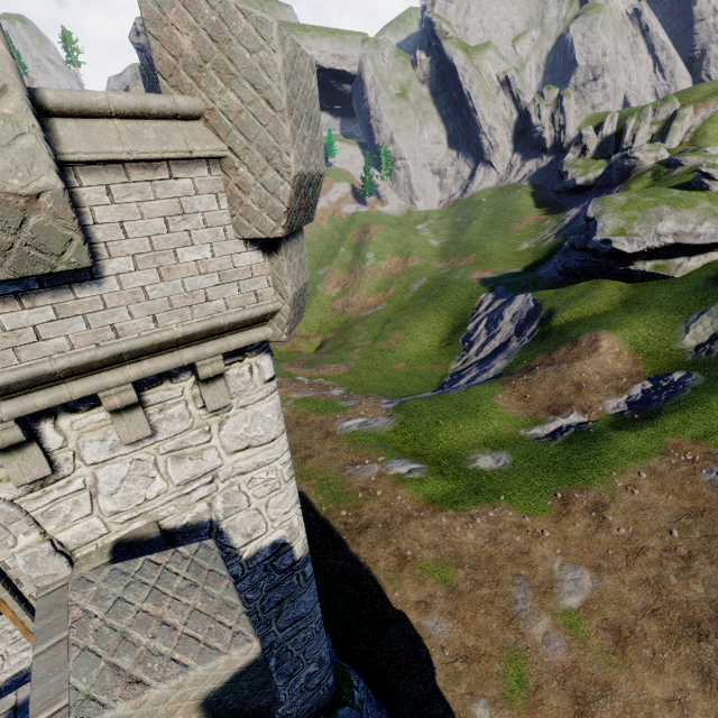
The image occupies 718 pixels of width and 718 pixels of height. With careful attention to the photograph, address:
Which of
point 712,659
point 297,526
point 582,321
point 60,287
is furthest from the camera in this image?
point 582,321

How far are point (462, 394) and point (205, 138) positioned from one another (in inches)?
1101

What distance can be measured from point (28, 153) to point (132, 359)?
198cm

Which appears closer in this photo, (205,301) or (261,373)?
(205,301)

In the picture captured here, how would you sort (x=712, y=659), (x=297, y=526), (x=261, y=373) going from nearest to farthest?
(x=261, y=373) → (x=297, y=526) → (x=712, y=659)

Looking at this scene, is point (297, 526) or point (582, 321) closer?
point (297, 526)

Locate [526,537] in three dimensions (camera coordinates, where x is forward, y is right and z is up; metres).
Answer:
(17.08, 7.98, -8.51)

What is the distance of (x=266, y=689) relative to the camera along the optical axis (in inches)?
138

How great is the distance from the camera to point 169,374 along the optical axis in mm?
4504

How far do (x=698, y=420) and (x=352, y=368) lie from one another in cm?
3023

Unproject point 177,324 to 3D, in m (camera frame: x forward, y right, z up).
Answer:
(3.90, -1.97, 0.37)

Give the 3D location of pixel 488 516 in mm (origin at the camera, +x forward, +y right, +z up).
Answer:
(18266, 6593, -8020)

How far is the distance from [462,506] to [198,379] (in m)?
17.9

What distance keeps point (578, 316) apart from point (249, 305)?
3583 centimetres

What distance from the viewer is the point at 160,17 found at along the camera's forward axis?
3.14 meters

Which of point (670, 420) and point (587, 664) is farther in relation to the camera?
point (670, 420)

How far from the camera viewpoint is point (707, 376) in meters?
22.4

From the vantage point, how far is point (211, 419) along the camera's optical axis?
5047mm

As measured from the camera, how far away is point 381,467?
22625 millimetres

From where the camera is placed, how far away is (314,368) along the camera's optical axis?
42844mm

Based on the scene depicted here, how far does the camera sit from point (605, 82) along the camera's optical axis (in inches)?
3137

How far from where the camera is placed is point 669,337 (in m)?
26.5

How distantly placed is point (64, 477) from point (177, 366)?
187 centimetres
